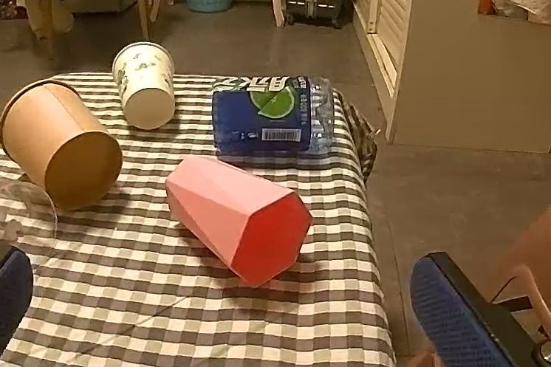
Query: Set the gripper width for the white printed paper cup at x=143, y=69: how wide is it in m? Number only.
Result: 0.057
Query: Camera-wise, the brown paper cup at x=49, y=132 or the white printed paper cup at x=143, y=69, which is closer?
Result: brown paper cup
